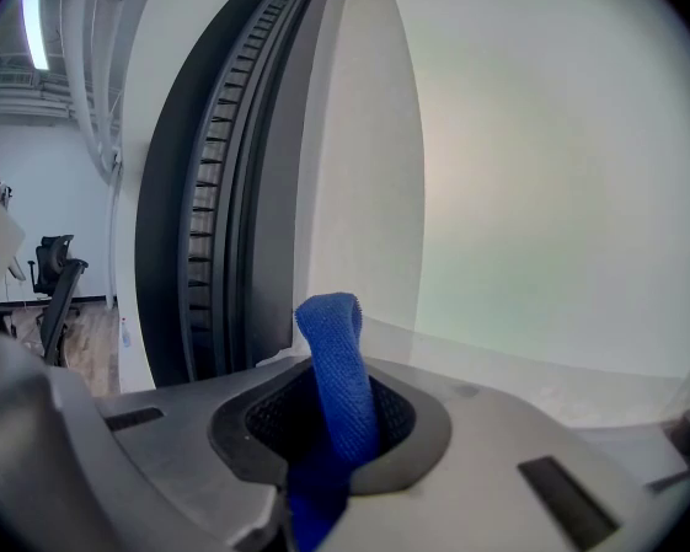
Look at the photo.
> What is the distance between the camera and the spot at (374,283), in centimeters?
About 11.8 centimetres
> Say the depth of the spot at (244,300). Report lengths in centimeters.
About 10.7 centimetres
> Tell me the distance between the camera and the spot at (423,271). Report lengths in centimeters.
About 10.3 centimetres
> Along the viewing direction, how far away is the spot at (261,154), in centimeters?
About 9.4 centimetres
> Is the camera more than 4 centimetres away from the spot at (421,133)? Write 1 for yes and 0 for no.
1
> Distance of the spot at (274,159) from camera < 4.5 centimetres? Write 1 for yes and 0 for no.
0
